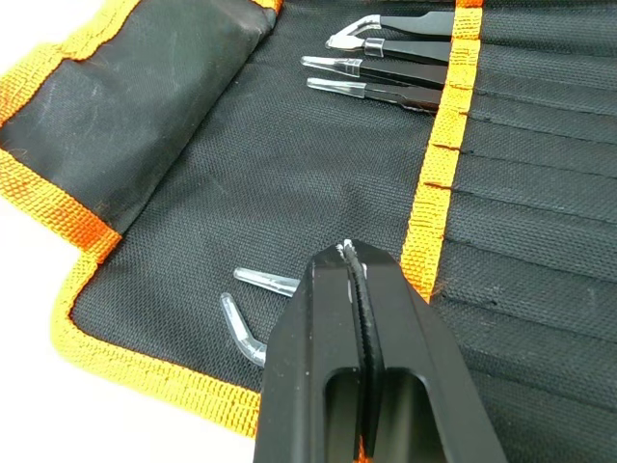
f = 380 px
<question>How far is the spot at (471, 187) from me, looking through this camera?
A) 2.6 in
B) 4.2 in</question>
<answer>B</answer>
<question>The spot at (376, 372) to the spot at (493, 316), how far?
A) 0.8 in
B) 1.7 in
C) 0.2 in
D) 0.4 in</question>
<answer>B</answer>
<question>How far off is the spot at (349, 91) from the spot at (478, 386)?
A) 4.0 in
B) 5.6 in</question>
<answer>A</answer>
